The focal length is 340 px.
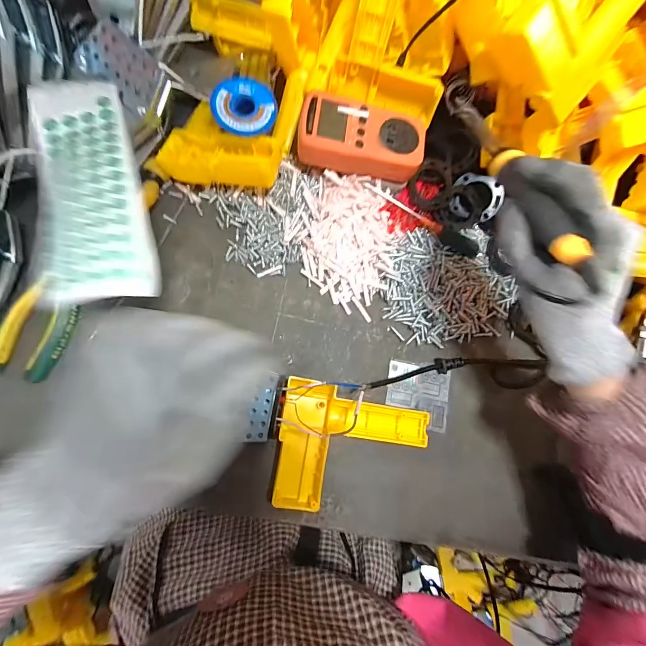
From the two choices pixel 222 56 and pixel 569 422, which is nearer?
pixel 569 422

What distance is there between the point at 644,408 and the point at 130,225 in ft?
1.203

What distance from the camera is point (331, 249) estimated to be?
0.373m

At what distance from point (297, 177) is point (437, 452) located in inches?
13.09

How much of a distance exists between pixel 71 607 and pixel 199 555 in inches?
29.95

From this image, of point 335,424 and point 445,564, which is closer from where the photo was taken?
point 335,424

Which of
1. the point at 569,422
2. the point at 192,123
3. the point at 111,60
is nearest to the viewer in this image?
the point at 569,422

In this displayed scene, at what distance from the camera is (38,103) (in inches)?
9.91

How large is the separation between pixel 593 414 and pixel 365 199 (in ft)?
0.925

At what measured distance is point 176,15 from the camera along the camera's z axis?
366 millimetres

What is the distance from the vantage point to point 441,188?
402 millimetres

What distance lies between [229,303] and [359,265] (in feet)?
0.476

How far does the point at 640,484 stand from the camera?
253 mm

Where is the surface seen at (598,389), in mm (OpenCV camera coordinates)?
(201, 49, 252)

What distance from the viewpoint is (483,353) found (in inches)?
15.45

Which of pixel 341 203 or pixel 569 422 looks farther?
pixel 341 203

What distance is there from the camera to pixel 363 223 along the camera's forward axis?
1.238ft

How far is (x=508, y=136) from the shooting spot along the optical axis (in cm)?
38.6

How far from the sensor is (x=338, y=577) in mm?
312

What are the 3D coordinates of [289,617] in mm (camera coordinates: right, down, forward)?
(-25, 227, 266)

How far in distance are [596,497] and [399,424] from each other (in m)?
0.164

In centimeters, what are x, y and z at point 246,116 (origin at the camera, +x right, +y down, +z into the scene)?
(-7.5, -20.0, 33.4)

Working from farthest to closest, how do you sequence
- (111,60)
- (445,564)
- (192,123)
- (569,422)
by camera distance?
(445,564)
(192,123)
(111,60)
(569,422)
